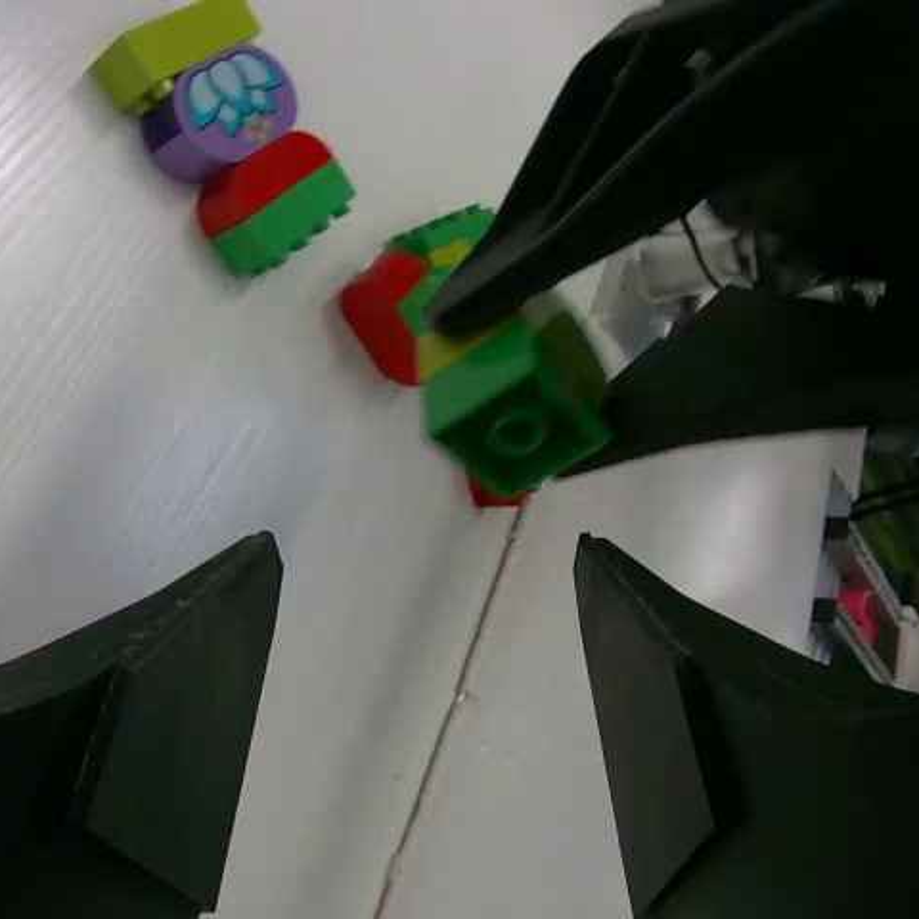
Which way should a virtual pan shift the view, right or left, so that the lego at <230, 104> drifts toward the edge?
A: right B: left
A
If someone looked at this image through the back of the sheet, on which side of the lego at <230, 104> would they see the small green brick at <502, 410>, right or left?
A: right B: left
B
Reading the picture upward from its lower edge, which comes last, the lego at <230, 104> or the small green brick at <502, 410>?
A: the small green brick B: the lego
B
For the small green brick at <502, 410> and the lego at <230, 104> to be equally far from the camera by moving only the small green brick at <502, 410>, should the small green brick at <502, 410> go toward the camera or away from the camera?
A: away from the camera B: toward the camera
A
